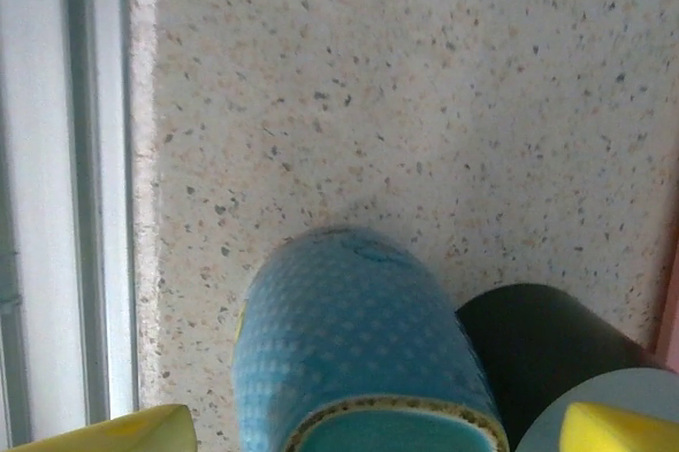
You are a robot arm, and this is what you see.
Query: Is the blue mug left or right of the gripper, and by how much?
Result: 0.1 cm to the left.
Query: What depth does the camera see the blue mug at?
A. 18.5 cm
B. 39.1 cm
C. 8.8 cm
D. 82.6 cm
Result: C
